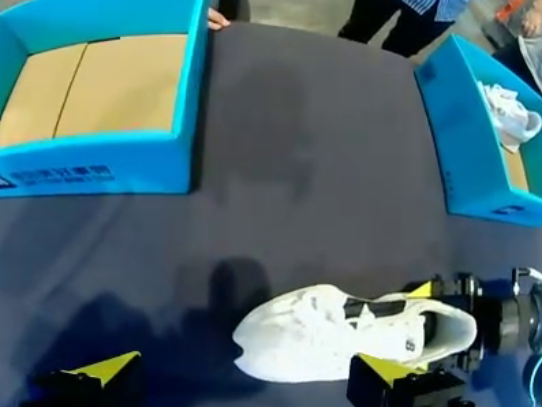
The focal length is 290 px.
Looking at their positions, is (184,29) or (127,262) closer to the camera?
(127,262)

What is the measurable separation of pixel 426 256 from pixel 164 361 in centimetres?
40.0

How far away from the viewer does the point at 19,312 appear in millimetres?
260

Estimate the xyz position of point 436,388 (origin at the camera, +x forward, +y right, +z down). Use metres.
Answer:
(0.057, 0.047, 0.048)

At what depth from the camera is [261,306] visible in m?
0.304

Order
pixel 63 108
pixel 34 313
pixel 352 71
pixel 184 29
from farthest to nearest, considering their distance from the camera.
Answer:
1. pixel 352 71
2. pixel 184 29
3. pixel 63 108
4. pixel 34 313

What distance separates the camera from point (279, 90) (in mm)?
419

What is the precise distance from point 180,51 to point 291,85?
18.4cm

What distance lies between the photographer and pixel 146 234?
327 millimetres

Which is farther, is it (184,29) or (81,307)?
(184,29)

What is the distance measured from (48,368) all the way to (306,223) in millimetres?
403

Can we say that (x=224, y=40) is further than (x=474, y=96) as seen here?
Yes

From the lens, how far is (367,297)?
0.360 metres

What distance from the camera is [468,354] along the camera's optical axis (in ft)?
0.874

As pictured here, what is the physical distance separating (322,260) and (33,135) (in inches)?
18.35

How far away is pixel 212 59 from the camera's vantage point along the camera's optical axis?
415 millimetres

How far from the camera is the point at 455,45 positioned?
0.372m

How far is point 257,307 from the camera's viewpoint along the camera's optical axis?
30.1cm

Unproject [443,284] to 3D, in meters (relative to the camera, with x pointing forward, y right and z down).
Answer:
(0.322, 0.230, 0.097)

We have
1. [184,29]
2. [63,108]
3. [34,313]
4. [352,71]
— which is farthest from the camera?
[352,71]

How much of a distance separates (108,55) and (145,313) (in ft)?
1.352

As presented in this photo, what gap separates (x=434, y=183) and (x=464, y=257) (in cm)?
13.7

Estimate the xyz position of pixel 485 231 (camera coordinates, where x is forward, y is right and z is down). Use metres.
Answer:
(0.441, 0.413, 0.034)
